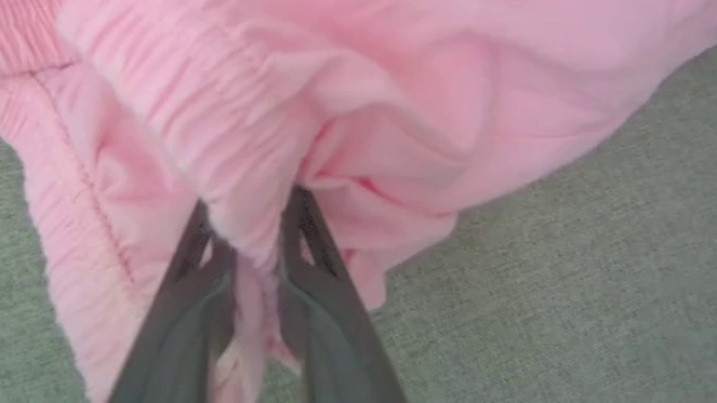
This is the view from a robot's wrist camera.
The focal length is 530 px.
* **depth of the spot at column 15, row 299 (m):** 0.124
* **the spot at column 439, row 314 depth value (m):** 0.164
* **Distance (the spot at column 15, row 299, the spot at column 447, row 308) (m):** 0.119
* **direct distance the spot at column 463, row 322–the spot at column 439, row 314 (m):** 0.008
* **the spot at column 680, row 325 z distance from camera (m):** 0.193
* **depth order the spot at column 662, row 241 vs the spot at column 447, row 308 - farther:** spot at column 662, row 241
